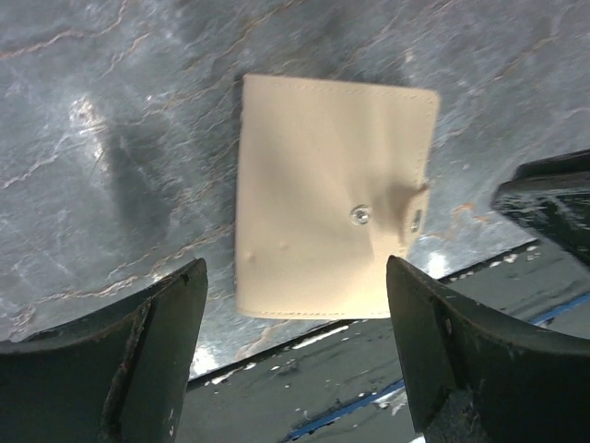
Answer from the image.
1. Determine whether the card holder near x=333, y=191 is narrower than 100 millimeters. Write 1 for yes and 0 for no.
1
